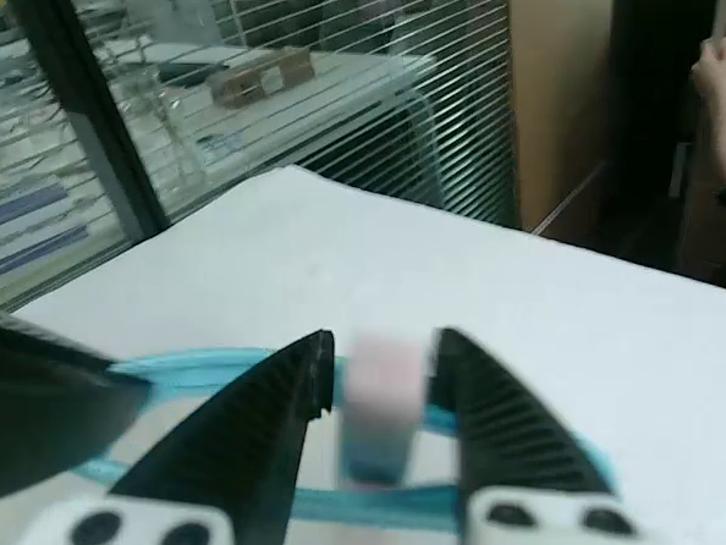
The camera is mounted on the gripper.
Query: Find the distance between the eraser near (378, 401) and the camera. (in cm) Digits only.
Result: 12.6
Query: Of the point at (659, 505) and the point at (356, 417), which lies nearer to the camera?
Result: point at (356, 417)
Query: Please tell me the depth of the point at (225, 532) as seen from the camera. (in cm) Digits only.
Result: 7.3
